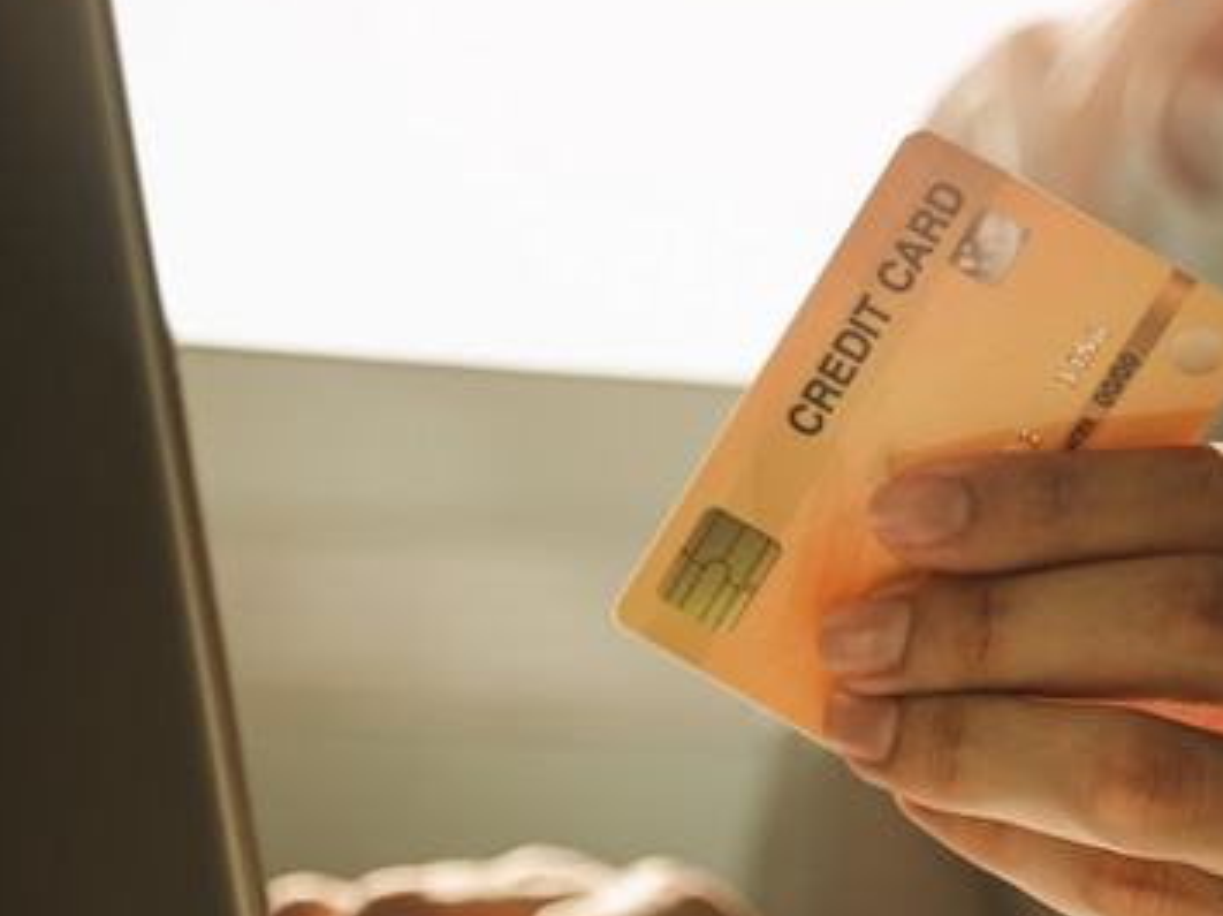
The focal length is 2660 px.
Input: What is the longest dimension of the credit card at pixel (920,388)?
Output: 3.4 in
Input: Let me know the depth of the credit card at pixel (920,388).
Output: 14.3 in
